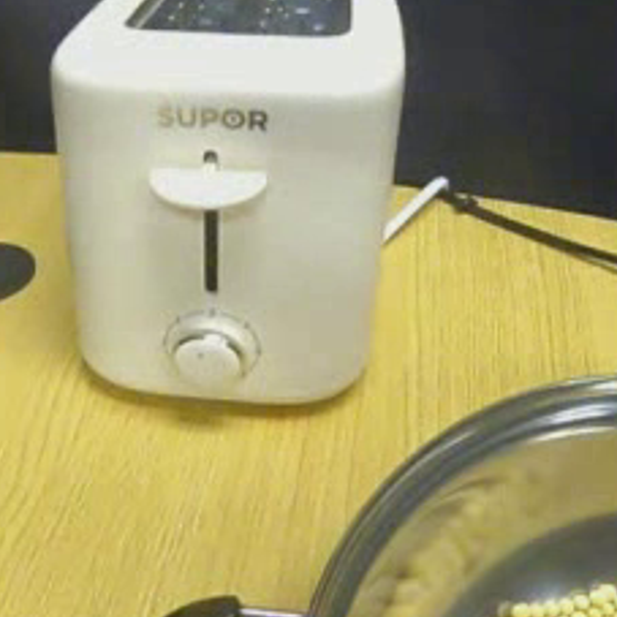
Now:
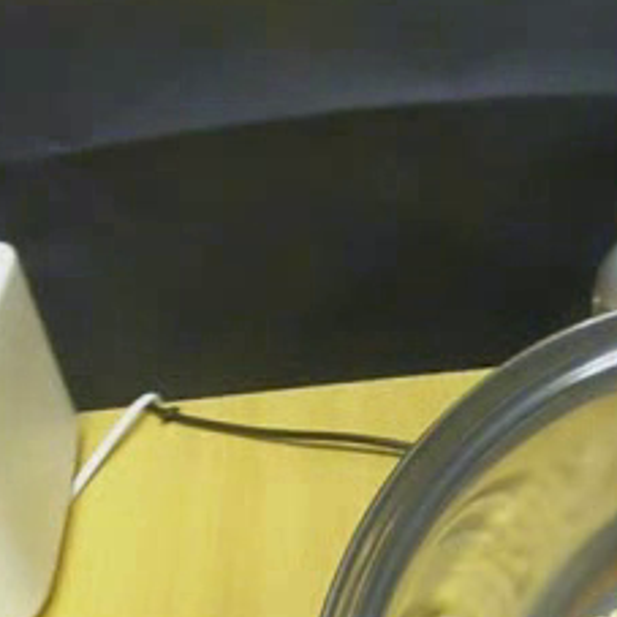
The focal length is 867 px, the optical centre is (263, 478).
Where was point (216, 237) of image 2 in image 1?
[528, 52]
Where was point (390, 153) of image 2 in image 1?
out of view
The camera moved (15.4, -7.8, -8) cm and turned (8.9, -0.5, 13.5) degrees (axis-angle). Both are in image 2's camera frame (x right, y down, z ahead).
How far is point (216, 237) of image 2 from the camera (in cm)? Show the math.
Match in image 1: (528, 52)
Lens distortion: too large to triangulate
Depth ≈ 65.2 cm
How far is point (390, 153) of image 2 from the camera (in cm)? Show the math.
Match in image 1: out of view, so can't triangulate
Depth ≈ 61.0 cm
